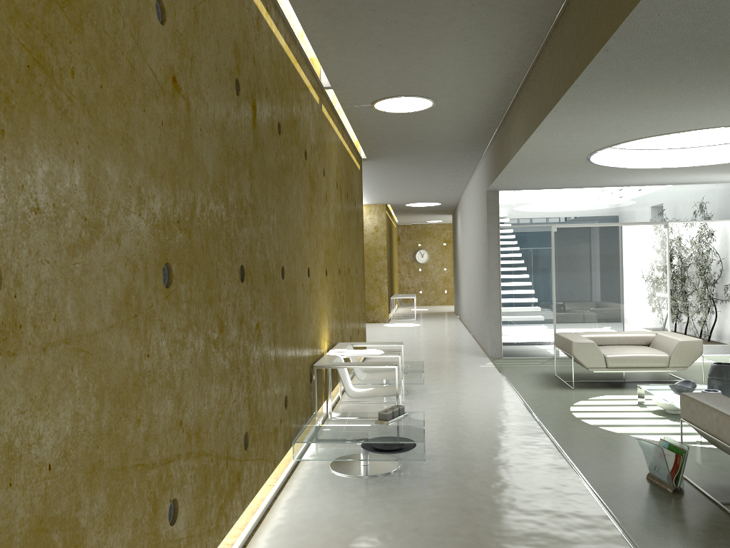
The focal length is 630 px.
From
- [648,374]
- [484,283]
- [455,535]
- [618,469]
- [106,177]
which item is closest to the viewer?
[106,177]

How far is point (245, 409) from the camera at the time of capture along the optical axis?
3.40 m

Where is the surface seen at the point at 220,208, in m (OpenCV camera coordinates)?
(-0.70, -0.32, 3.06)

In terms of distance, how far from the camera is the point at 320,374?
587 cm

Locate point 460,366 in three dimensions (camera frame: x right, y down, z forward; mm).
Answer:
(1417, 1374, 9412)

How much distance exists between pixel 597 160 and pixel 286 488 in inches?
221

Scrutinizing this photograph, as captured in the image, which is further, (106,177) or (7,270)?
(106,177)

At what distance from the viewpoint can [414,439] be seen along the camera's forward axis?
4296mm

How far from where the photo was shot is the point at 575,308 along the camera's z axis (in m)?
10.1

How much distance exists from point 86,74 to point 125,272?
0.62 metres

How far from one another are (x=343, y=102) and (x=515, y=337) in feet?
16.7

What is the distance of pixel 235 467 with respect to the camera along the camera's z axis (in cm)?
320

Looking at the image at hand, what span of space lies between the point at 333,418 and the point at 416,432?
0.79 m

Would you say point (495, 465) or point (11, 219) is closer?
point (11, 219)

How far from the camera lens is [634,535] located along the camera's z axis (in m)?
3.39

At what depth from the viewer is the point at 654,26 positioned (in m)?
3.33

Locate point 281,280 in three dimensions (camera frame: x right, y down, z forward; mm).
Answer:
(-572, 47, 4353)

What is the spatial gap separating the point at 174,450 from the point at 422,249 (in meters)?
23.2

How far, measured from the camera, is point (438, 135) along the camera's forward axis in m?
8.78

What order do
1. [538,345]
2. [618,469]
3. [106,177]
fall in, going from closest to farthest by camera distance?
1. [106,177]
2. [618,469]
3. [538,345]

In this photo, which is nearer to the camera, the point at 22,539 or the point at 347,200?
the point at 22,539

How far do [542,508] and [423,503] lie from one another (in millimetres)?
715

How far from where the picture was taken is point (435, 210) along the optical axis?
1972 centimetres
